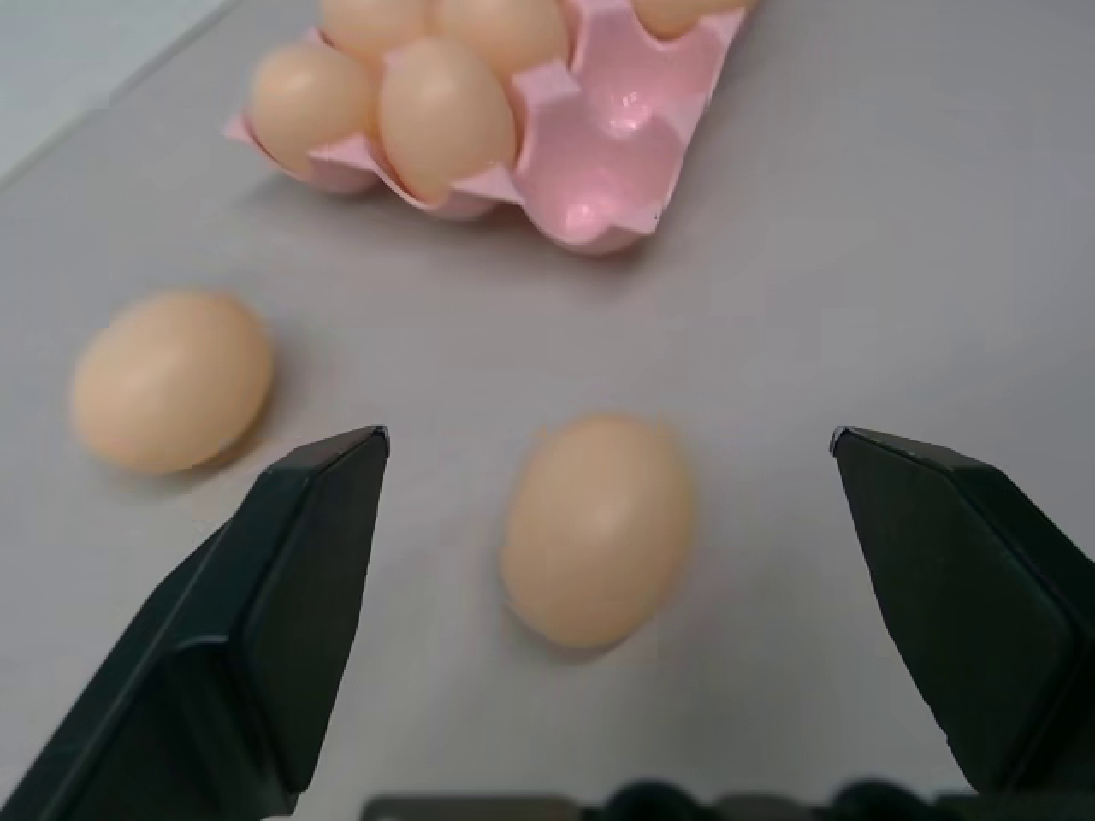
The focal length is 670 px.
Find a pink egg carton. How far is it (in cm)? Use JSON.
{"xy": [609, 118], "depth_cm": 22.4}
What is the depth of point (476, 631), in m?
0.141
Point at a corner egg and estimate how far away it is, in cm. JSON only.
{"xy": [447, 115], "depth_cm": 18.3}
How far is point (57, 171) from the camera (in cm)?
24.4
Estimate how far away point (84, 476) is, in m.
0.170
